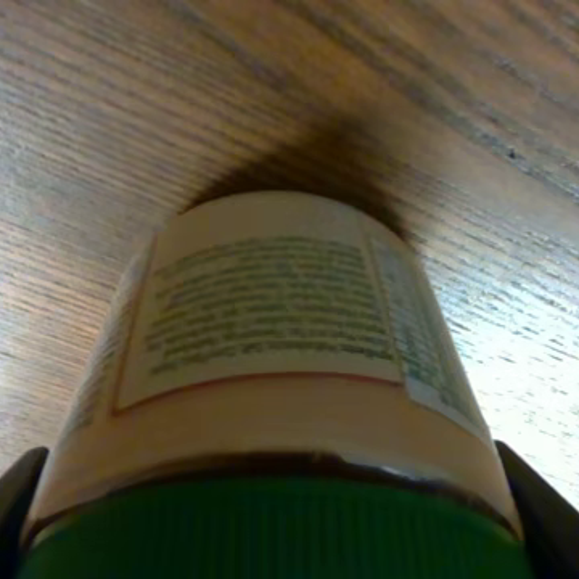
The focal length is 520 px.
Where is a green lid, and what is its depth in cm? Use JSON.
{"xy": [251, 525], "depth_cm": 5.3}
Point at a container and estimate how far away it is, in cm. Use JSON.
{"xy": [274, 452], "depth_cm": 5.8}
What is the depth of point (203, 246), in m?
0.09
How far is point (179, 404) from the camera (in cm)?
6.5
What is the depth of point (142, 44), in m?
0.09
